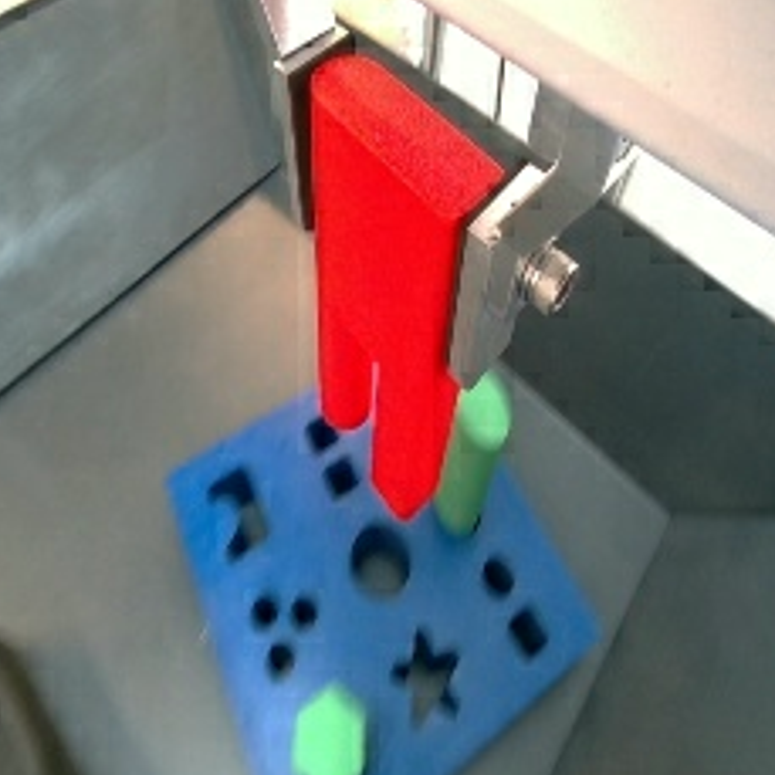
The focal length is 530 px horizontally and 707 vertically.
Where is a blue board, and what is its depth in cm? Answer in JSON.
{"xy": [306, 580], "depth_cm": 36.3}
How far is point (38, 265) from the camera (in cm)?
49.2
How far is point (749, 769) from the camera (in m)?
0.289
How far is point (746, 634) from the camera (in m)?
0.336
